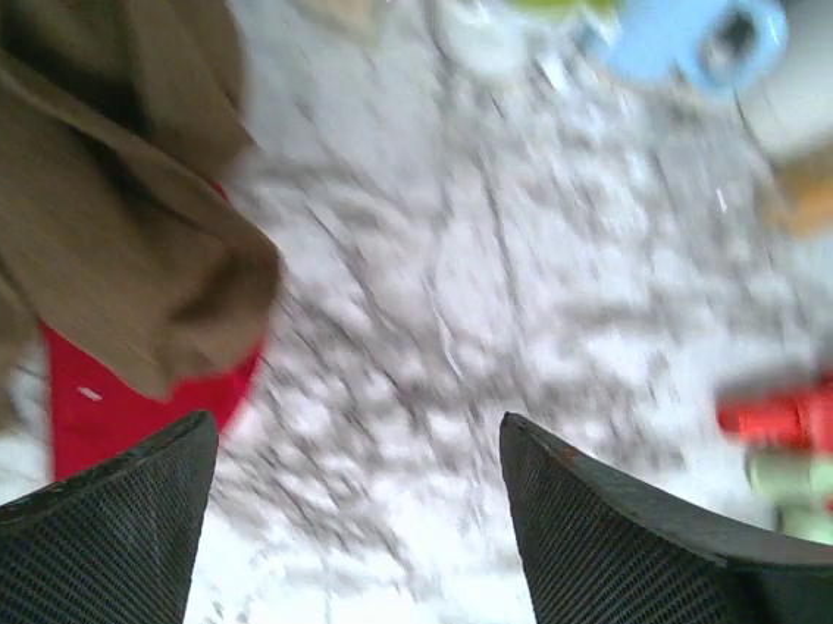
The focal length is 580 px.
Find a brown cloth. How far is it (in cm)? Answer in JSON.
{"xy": [66, 131], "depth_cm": 21.7}
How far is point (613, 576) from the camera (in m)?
0.081
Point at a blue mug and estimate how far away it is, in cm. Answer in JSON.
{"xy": [661, 37], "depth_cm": 36.1}
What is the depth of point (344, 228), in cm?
35.3
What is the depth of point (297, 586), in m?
0.322
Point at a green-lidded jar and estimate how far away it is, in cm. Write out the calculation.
Location: (782, 476)
Edges: (789, 451), (789, 504)
Span in pixels = 504 − 451 = 53 px
Real span ≈ 3.5 cm
Depth = focal length × real span / span in pixels = 580 × 3.5 / 53 = 38.3 cm
